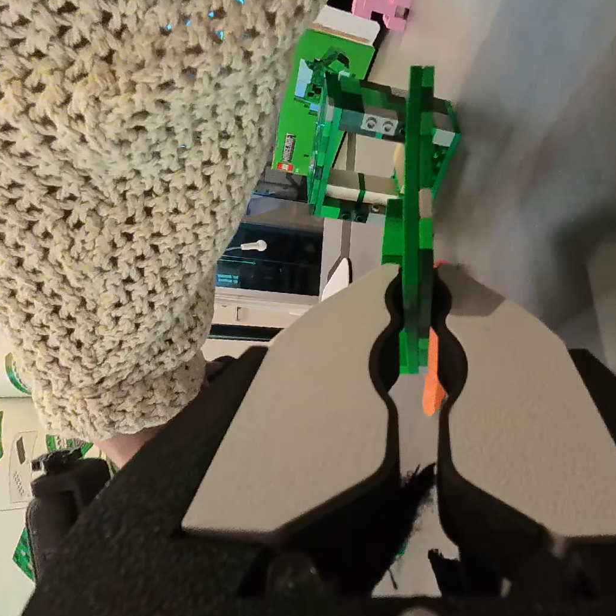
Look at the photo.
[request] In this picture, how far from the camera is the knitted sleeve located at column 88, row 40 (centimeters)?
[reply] 9.8 centimetres
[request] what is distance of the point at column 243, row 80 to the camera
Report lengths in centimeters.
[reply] 11.3 centimetres
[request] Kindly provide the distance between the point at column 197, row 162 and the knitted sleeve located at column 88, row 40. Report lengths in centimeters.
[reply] 3.1 centimetres
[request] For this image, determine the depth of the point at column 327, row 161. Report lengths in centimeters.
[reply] 23.7 centimetres
